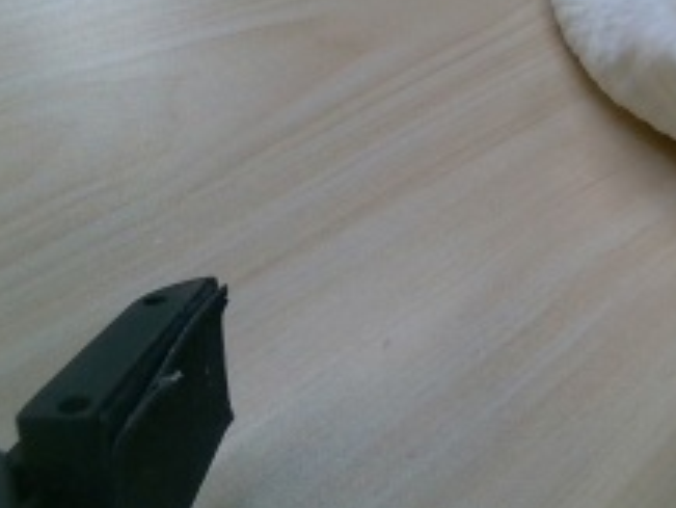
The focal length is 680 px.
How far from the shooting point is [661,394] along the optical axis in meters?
0.146

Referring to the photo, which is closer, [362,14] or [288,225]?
[288,225]

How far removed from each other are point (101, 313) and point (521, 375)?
0.296 ft

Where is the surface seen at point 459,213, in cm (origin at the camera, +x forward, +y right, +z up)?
(16.9, 3.1, 1.0)

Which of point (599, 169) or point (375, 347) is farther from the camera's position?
point (599, 169)

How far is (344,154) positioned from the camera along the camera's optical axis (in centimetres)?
17.7

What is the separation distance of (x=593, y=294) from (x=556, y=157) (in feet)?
0.147

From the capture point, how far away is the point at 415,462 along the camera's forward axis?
132mm

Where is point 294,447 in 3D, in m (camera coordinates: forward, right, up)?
(0.132, -0.008, -0.038)

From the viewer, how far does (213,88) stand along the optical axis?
0.609ft

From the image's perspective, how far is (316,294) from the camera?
152mm

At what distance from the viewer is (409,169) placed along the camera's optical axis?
17.6 cm

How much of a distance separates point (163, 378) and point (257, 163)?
10.1 cm

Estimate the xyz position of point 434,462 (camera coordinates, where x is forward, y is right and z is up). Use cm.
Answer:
(13.2, 1.9, -4.2)

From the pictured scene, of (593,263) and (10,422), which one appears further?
(593,263)

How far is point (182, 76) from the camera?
187 millimetres

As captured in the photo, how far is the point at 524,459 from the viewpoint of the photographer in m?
0.134

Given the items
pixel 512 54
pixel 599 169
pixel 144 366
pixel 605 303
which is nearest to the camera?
pixel 144 366

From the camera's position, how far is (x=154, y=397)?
2.96 inches

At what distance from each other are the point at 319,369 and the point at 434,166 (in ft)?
0.216

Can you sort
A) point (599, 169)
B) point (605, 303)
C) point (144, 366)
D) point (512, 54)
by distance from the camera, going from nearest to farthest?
point (144, 366) → point (605, 303) → point (599, 169) → point (512, 54)

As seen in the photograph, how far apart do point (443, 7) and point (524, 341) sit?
4.76 inches

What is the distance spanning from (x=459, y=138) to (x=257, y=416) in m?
0.095
